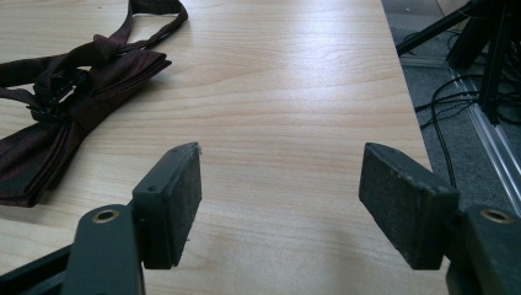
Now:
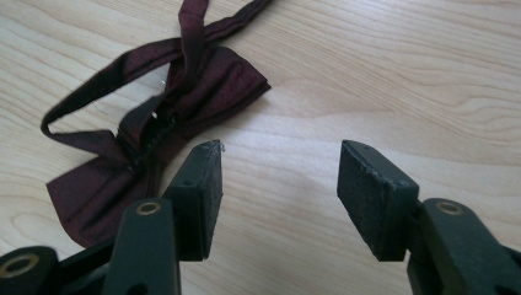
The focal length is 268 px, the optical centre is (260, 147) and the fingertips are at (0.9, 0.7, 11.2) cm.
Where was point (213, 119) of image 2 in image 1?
[123, 86]
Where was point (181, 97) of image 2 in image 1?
[95, 72]
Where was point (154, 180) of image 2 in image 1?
[68, 138]
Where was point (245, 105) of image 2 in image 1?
[151, 76]
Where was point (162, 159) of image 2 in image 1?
[79, 120]
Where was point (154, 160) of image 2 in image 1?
[69, 117]
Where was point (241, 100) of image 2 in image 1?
[147, 72]
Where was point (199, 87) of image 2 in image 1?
[112, 68]
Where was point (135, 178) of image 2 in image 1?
[50, 136]
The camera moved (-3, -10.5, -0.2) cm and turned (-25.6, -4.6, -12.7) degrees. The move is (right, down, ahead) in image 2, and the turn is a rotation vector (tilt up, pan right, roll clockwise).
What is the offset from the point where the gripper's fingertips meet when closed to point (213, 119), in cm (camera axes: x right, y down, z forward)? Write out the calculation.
In image 1: (123, 86)
Lens distortion: small
Without the rotation = (123, 86) rotated by (25.6, 4.6, 12.7) degrees = (152, -95)
Shift in y = -95 - 119 = -214 px
Pixels from centre = -95 - 147 = -242 px
Depth = (focal length * move down - pixels from centre * move ahead) / shift = (268 * (-10.5) - (-242) * (-0.2)) / (-214) = (-2814 - 48.4) / (-214) = -2862.4 / (-214) = 13.4 cm
Right of the camera = (x - centre x) * depth / focal length = (213 - 260) * 13.4 / 268 = -2.4 cm
Down from the camera = (y - centre y) * depth / focal length = (119 - 147) * 13.4 / 268 = -1.4 cm
Offset = (right, down, depth) - fingertips = (-2.4, -1.4, 13.4) - (0.9, 0.7, 11.2) = (-3.3, -2.1, 2.2) cm
Would the fingertips close on that exact spot? no
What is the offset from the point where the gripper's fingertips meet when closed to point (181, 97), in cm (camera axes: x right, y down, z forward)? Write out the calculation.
In image 1: (95, 72)
Lens distortion: small
Without the rotation = (95, 72) rotated by (25.6, 4.6, 12.7) degrees = (119, -125)
Shift in y = -125 - 97 = -222 px
Pixels from centre = -125 - 147 = -272 px
Depth = (focal length * move down - pixels from centre * move ahead) / shift = (268 * (-10.5) - (-272) * (-0.2)) / (-222) = (-2814 - 54.4) / (-222) = -2868.4 / (-222) = 12.9 cm
Right of the camera = (x - centre x) * depth / focal length = (181 - 260) * 12.9 / 268 = -3.8 cm
Down from the camera = (y - centre y) * depth / focal length = (97 - 147) * 12.9 / 268 = -2.4 cm
Offset = (right, down, depth) - fingertips = (-3.8, -2.4, 12.9) - (0.9, 0.7, 11.2) = (-4.7, -3.1, 1.7) cm
Would the fingertips close on that exact spot? no
